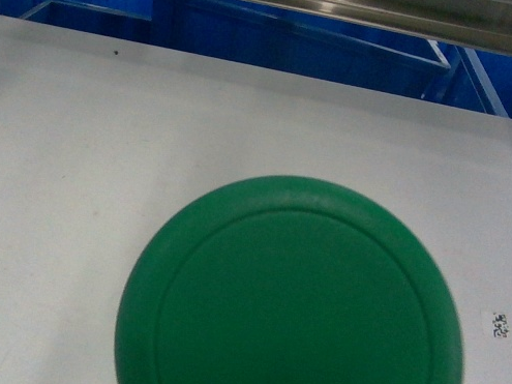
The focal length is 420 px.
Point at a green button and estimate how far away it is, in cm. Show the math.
Position in the image: (290, 334)
Endpoints: (116, 327), (459, 327)
Size in pixels = 459 - 116 = 343 px
Actual size: about 5.8 cm
Depth = focal length * actual size / size in pixels = 420 * 5.8 / 343 = 7.1 cm
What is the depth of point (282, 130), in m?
0.374
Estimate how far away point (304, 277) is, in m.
0.068
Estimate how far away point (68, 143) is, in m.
0.342
